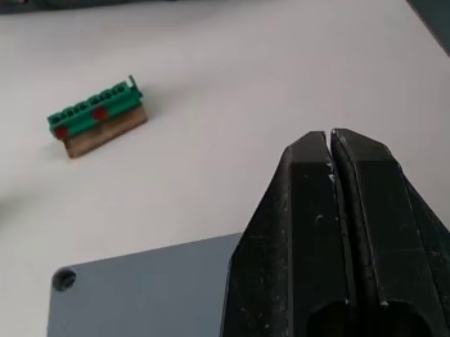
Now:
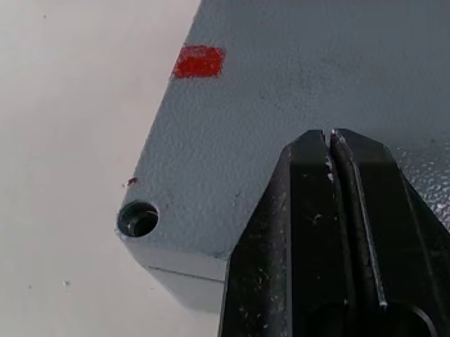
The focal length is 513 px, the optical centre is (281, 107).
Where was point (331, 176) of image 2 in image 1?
on the gripper
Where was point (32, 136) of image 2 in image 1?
out of view
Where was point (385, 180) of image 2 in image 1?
on the gripper
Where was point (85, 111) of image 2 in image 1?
out of view
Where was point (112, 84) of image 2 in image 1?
out of view
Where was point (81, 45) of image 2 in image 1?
out of view
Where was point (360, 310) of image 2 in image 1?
on the gripper
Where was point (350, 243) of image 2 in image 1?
on the gripper
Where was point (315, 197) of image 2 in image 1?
on the gripper
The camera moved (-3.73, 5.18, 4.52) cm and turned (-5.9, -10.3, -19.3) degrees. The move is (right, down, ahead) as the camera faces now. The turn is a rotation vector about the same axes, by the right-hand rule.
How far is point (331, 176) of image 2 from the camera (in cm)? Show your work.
Same point in image 1: it moves with the camera, so can't triangulate
Depth by eye ≈ 8.1 cm
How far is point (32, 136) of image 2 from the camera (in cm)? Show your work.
Same point in image 1: out of view, so can't triangulate
Depth by eye ≈ 17.9 cm
